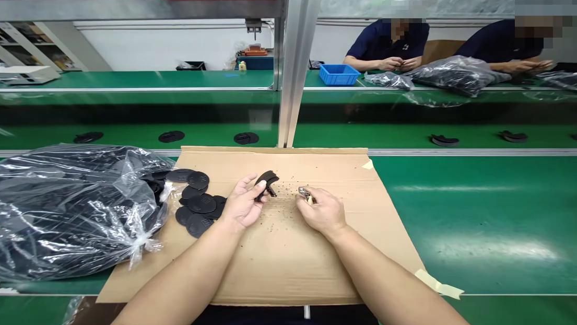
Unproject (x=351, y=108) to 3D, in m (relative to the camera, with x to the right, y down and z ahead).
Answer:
(0.591, -0.681, 1.689)

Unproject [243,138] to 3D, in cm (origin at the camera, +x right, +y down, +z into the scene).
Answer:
(-15.5, -10.7, 54.8)

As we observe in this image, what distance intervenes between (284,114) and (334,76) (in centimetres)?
81.0

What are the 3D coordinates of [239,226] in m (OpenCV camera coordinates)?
(-0.086, 0.148, 0.271)

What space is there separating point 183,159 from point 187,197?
6.14 inches

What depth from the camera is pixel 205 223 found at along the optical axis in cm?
31.9

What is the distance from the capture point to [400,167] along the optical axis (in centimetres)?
50.8

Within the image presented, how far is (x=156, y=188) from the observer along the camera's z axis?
345mm

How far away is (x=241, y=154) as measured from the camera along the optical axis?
48.0 cm

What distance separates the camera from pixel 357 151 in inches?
20.27

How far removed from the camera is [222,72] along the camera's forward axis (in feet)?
7.82

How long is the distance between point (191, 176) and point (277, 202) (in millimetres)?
244

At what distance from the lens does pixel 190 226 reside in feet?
1.01

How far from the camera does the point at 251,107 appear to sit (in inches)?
60.49

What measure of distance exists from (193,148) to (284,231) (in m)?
0.40

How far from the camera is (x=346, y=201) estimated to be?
0.43 m
